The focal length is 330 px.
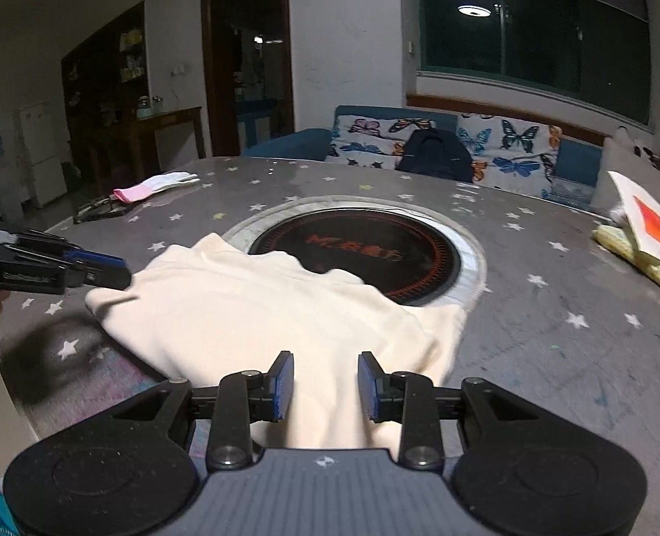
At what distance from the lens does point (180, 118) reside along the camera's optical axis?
240.3cm

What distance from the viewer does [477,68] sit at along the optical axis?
210.2 centimetres

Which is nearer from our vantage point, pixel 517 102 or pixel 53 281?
pixel 53 281

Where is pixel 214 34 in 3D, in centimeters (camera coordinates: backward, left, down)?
(-216.0, 97.1, -200.7)

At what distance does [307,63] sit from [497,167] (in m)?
1.441

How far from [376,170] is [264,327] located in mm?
511

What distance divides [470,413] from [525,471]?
0.028m

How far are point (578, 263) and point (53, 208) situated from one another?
464.2 centimetres

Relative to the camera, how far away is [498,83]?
1954 millimetres

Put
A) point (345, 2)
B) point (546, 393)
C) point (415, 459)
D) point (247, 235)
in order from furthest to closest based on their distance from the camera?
point (345, 2)
point (247, 235)
point (546, 393)
point (415, 459)

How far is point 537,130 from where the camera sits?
142.7 cm

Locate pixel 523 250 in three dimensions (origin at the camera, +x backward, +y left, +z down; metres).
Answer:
(-0.356, -0.238, -0.023)

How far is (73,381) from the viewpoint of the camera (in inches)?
7.53

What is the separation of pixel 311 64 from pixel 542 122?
5.428 feet

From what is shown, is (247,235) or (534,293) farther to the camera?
(247,235)

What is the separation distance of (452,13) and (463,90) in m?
0.736

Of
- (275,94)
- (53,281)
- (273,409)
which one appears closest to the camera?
(273,409)

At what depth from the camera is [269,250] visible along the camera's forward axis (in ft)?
1.235

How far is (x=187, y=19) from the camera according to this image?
2096 mm

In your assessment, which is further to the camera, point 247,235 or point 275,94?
point 275,94

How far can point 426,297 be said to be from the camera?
29.1 cm

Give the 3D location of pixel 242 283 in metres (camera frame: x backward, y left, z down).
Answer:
(-0.266, 0.073, 0.012)

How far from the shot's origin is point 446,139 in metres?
1.513
